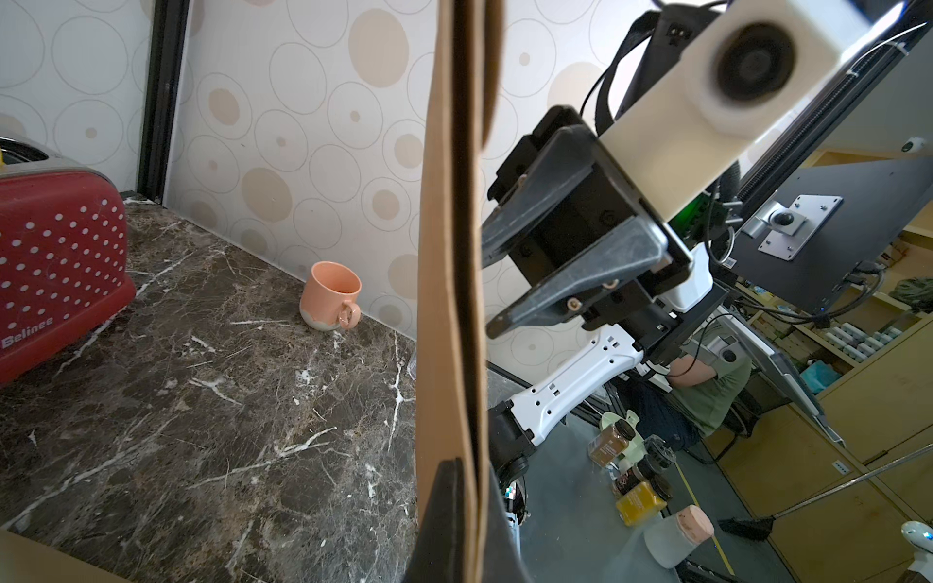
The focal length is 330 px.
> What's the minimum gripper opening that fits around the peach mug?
It measures about 0.105 meters.
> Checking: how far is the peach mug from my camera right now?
It's 0.560 meters away.
